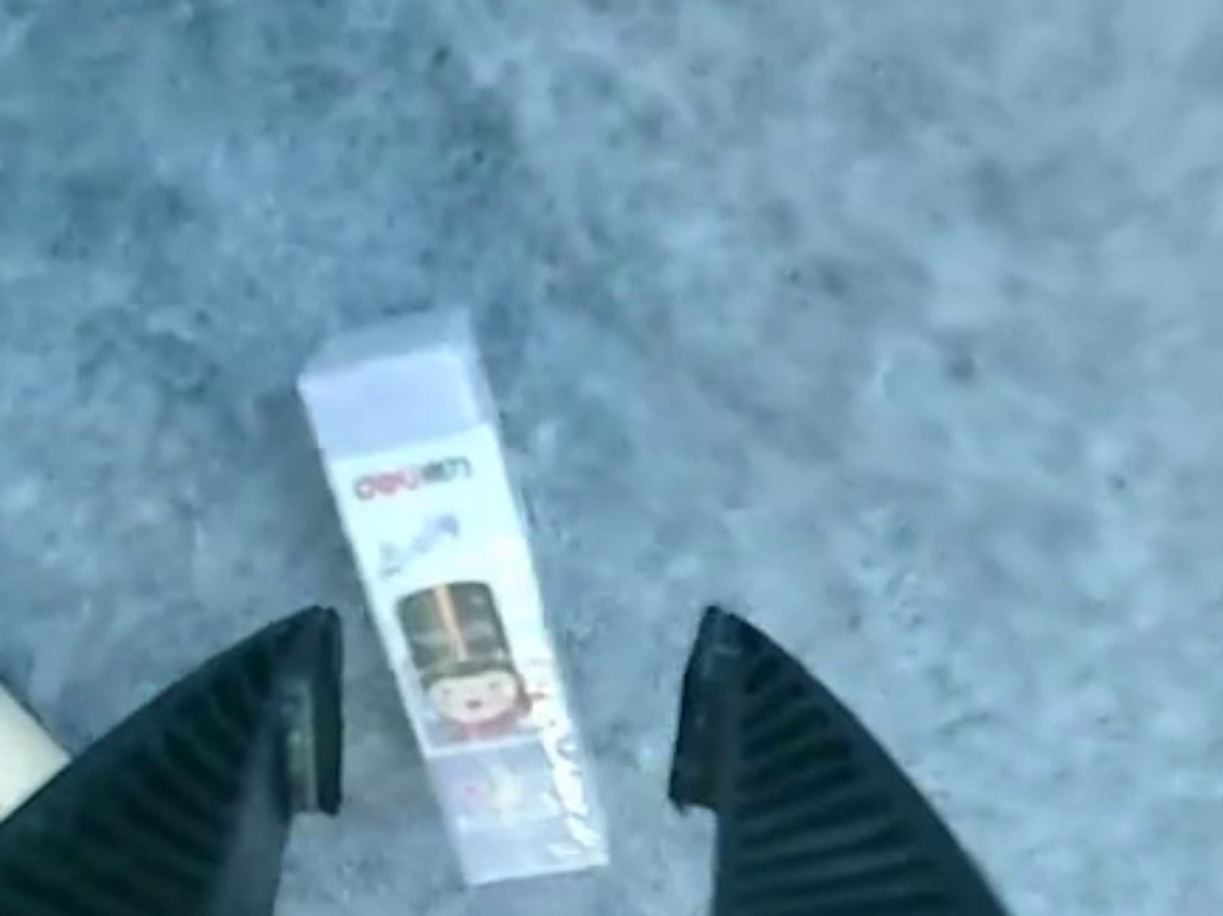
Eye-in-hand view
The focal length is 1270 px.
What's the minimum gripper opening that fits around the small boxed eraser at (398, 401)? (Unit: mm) 16mm.
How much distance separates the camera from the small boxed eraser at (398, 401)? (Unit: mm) 115mm.
